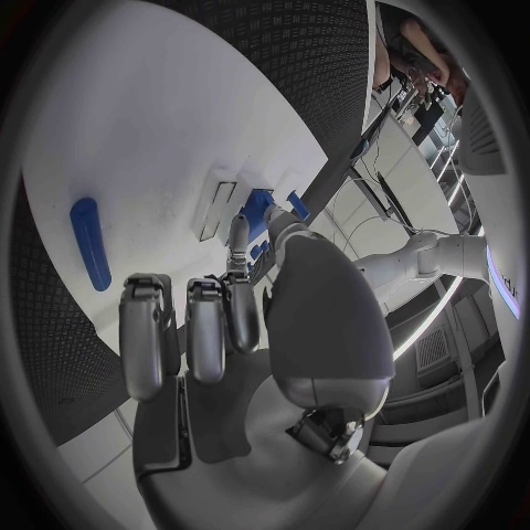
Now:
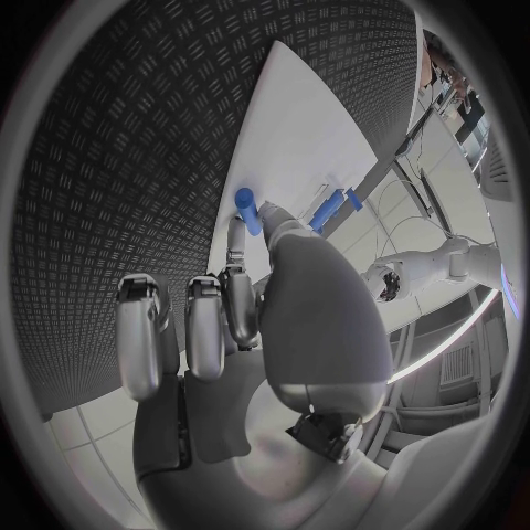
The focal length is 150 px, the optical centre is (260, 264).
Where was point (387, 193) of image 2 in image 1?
[344, 200]
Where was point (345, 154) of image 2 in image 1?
[265, 138]
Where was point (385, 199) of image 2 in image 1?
[343, 205]
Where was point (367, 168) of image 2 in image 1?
[314, 168]
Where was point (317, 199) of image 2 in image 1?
[224, 211]
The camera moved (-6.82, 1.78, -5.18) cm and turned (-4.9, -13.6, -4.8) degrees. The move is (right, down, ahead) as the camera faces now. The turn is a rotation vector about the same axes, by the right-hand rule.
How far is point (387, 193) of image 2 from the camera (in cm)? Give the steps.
In image 1: (344, 200)
Lens distortion: too large to triangulate
Depth ≈ 123.3 cm
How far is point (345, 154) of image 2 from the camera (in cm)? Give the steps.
In image 1: (265, 138)
Lens distortion: too large to triangulate
Depth ≈ 14.7 cm
